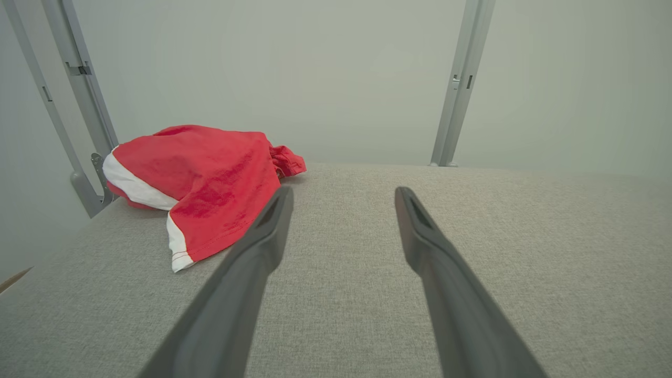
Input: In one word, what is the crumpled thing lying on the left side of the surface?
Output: Cloth
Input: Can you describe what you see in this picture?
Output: A crumpled red and white cloth lies on the left of a grey, fabric-textured surface, with two gripper fingers in the foreground and pale panels with metal frames behind.
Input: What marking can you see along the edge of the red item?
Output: A white band
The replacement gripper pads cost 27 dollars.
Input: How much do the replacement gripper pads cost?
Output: 27 dollars
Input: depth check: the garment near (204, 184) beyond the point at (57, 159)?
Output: no
